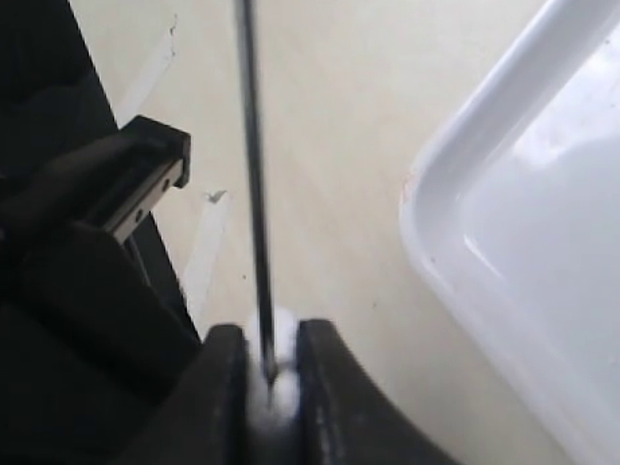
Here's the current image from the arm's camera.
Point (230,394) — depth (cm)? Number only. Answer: 9.2
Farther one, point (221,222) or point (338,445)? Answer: point (221,222)
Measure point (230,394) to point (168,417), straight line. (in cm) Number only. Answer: 1.0
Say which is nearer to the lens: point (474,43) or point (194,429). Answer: point (194,429)
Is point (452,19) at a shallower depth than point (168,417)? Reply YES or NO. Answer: NO
